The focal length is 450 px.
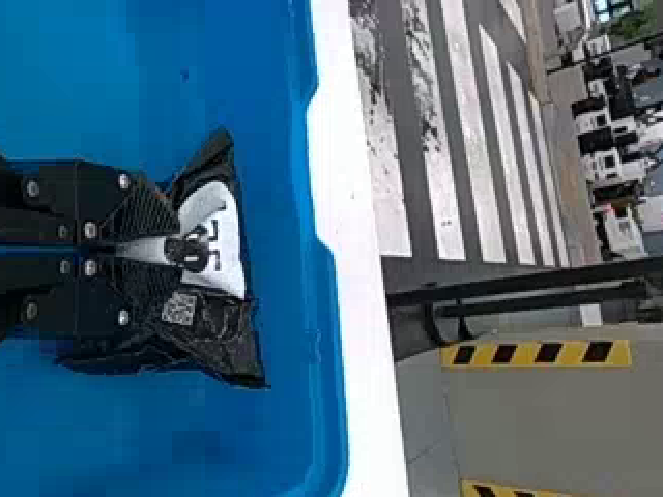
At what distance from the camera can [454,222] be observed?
105.51 inches

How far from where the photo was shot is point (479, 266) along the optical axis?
9.530 feet

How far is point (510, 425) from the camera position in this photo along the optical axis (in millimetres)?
2016

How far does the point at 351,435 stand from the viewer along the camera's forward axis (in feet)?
1.081

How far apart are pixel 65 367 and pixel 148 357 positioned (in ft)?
0.114

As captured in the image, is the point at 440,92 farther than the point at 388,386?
Yes

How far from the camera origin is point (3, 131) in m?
0.179

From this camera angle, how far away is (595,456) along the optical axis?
5.988 ft

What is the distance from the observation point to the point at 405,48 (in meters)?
2.563

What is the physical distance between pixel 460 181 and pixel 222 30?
9.216 feet

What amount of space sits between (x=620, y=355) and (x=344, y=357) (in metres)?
1.863

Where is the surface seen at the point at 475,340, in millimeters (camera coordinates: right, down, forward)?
(732, 470, 2311)

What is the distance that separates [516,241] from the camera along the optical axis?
3758 millimetres

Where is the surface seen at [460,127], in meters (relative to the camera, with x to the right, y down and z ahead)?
(0.892, -0.839, 3.125)

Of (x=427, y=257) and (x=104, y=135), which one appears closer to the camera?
(x=104, y=135)

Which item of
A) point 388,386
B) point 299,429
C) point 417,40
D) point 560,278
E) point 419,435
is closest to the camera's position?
point 299,429

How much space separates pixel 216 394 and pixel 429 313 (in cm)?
201.4

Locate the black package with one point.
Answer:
[220, 336]
